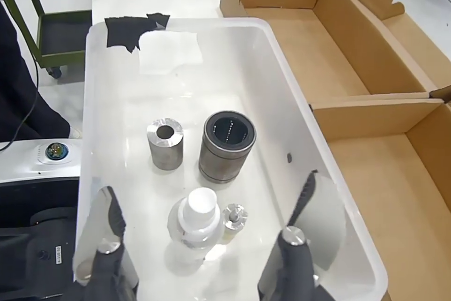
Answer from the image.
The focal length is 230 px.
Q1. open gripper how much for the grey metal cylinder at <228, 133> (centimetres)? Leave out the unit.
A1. 4.7

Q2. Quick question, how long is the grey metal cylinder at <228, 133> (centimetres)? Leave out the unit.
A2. 7.8

